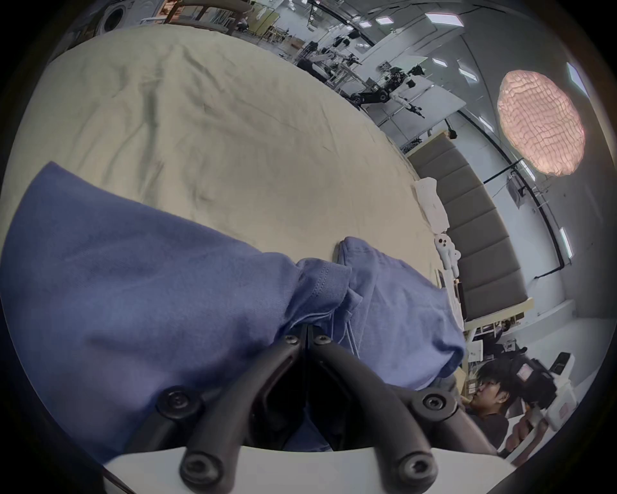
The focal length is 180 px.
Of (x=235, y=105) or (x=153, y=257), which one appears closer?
(x=153, y=257)

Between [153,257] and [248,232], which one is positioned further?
[248,232]

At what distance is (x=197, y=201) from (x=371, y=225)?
214 millimetres

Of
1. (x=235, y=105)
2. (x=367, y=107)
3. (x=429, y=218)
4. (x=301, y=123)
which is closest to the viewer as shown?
(x=235, y=105)

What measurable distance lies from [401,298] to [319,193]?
6.21 inches

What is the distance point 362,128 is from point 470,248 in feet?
2.51

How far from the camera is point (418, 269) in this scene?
12.70 inches

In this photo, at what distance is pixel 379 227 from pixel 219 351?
252 mm

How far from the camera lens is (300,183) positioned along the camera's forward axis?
0.18m

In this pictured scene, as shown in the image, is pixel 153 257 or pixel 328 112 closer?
pixel 153 257

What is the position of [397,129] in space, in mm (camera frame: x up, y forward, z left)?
(2063, 2501, -1538)

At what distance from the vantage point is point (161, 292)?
0.07 meters

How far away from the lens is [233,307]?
9.3 cm

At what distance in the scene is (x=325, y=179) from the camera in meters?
0.22

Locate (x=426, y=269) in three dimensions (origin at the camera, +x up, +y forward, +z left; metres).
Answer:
(-0.050, 0.366, -0.274)

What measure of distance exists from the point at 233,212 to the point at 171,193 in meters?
0.05

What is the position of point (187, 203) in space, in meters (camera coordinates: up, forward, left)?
(0.029, 0.099, 0.079)

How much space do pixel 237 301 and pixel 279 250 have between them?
0.05 m

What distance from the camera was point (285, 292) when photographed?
0.372ft

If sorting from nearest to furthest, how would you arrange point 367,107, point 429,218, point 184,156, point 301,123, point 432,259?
point 184,156
point 301,123
point 432,259
point 429,218
point 367,107

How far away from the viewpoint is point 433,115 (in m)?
1.88

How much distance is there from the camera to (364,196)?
0.888 feet

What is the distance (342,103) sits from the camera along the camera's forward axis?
59.2cm
